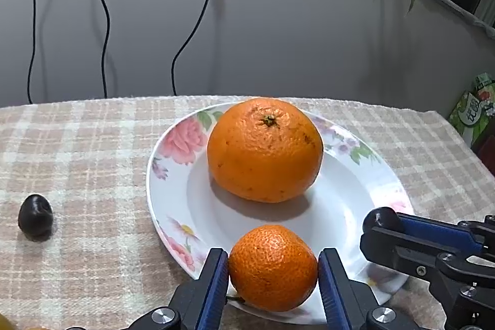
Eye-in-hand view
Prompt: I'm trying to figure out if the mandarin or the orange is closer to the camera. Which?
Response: the mandarin

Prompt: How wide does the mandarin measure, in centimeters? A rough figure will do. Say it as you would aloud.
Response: four centimetres

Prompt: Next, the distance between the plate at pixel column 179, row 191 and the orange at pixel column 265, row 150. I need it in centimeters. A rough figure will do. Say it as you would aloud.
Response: five centimetres

